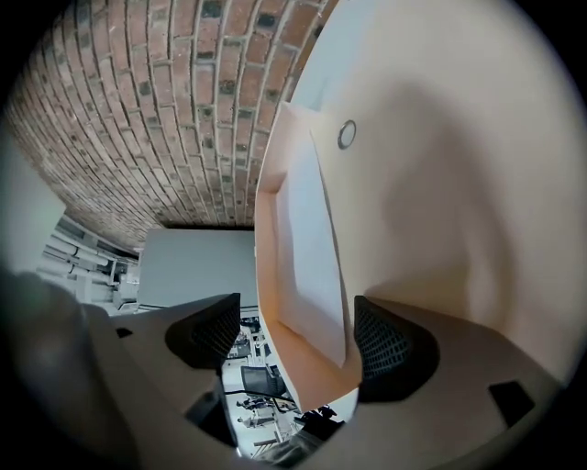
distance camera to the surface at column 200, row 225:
0.908 meters.
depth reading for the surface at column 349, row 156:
0.111 meters.
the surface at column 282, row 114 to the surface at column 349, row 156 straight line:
0.112 meters.
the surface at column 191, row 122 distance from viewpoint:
0.289 meters.
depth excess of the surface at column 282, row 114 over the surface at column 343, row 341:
0.039 meters.
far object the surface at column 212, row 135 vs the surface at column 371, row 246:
The surface at column 212, row 135.
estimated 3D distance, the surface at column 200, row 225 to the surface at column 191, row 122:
0.780 meters.
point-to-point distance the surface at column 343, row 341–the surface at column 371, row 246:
0.096 meters.
